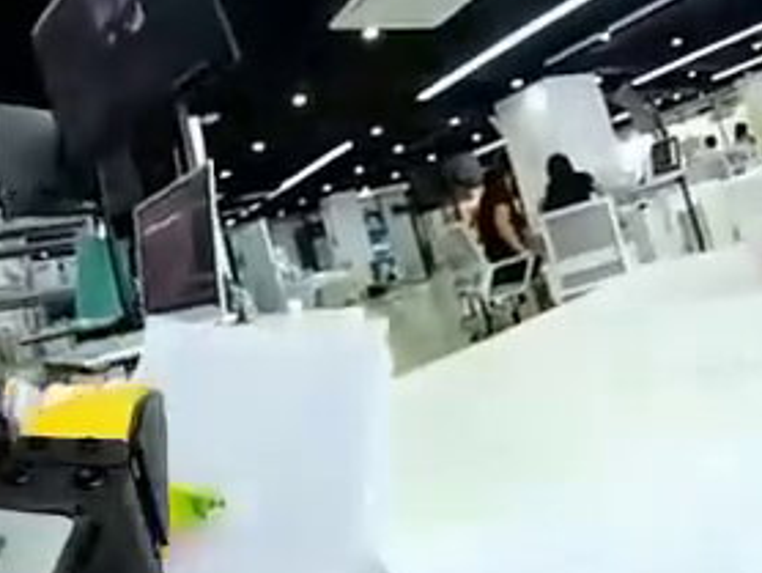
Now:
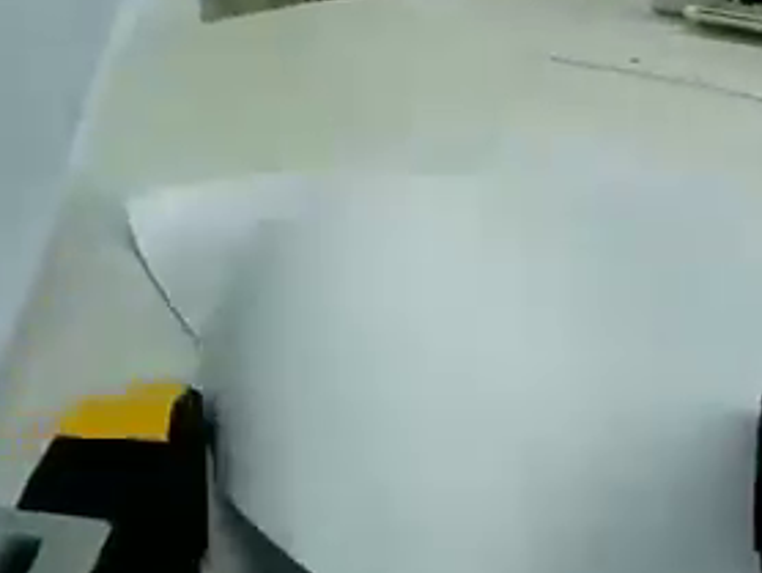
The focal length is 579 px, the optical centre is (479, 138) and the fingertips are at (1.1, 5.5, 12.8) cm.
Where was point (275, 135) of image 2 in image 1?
[482, 484]
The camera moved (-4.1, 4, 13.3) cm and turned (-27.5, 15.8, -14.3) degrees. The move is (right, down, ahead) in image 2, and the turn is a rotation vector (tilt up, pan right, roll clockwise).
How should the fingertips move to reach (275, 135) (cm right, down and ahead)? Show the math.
Match in image 1: (482, 484)
Lens distortion: too large to triangulate
Depth ~ 28.7 cm
Right of the camera ~ -10.5 cm
Down from the camera ~ -0.2 cm
From the fingertips = (right, down, depth) - fingertips = (-10.5, -0.2, 28.7) - (1.1, 5.5, 12.8) = (-11.6, -5.7, 15.9) cm
Between the fingers? no
